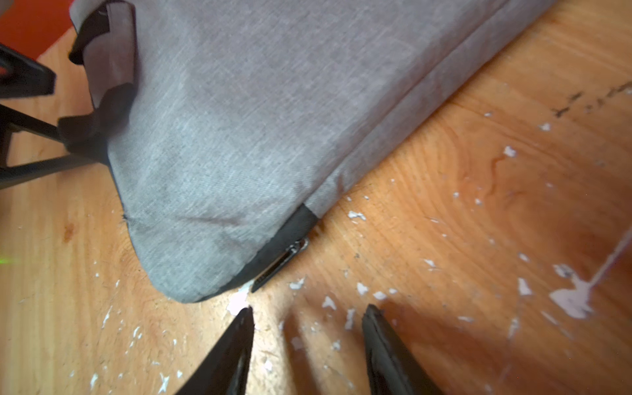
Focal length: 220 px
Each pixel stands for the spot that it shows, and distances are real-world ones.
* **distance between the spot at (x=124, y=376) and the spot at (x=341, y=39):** 8.3 inches
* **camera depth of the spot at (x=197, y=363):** 4.6 inches
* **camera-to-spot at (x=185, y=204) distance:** 4.3 inches
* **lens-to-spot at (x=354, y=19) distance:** 4.1 inches
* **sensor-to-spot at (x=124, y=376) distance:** 5.1 inches
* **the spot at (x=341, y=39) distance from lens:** 4.1 inches
